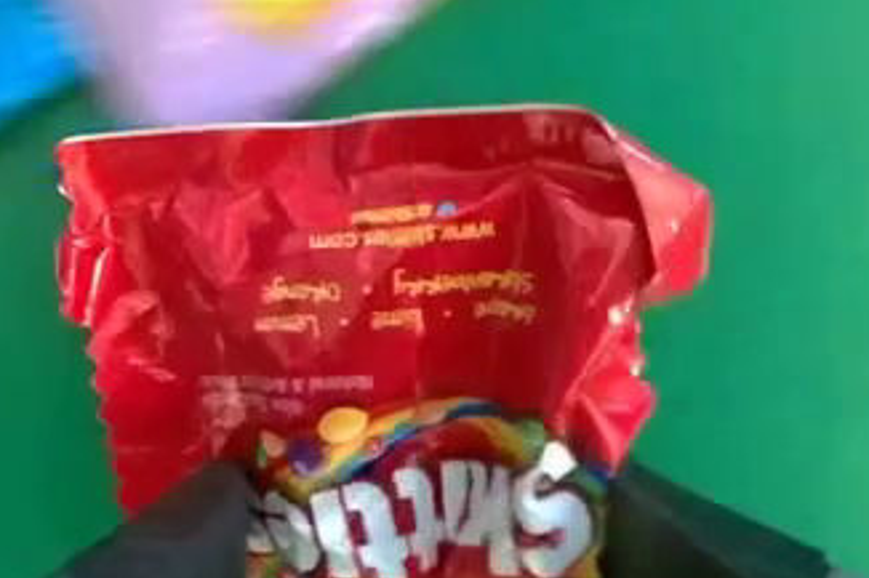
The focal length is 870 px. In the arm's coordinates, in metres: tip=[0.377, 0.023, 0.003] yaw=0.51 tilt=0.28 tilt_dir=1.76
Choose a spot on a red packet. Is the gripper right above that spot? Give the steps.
Red packet: pixel (358, 286)
Spot straight below the gripper: (431, 495)
Error right in the image: about -0.010 m
Error up in the image: about 0.026 m
Image right, in the arm's axes = (cos(yaw), sin(yaw)) = (cos(0.51), sin(0.51)) = (0.873, 0.488)
Image up, in the arm's axes = (-sin(yaw), cos(yaw)) = (-0.488, 0.873)
Move = error right * image right + error up * image up = -0.010 * (0.873, 0.488) + 0.026 * (-0.488, 0.873) = (-0.021, 0.018) m
Target = tip + move = (0.377, 0.023) + (-0.021, 0.018) = (0.356, 0.041) m
Length of the move = sqrt((-0.021)^2 + 0.018^2) = 0.028 m
Lined up (within 0.02 m)? 0.028 >= 0.02, so no
